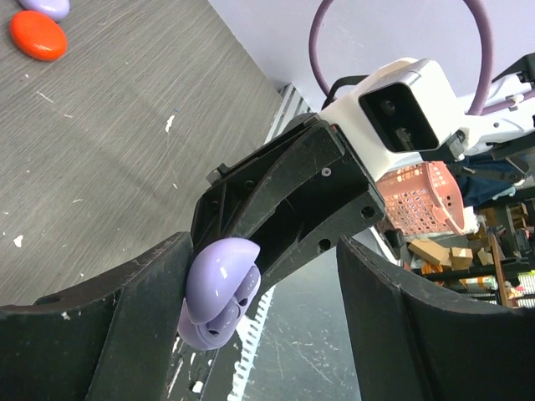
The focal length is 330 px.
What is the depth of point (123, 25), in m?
0.437
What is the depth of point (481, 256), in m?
3.542
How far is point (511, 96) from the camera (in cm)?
32.3
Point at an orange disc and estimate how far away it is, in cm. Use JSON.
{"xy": [36, 33], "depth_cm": 32.9}
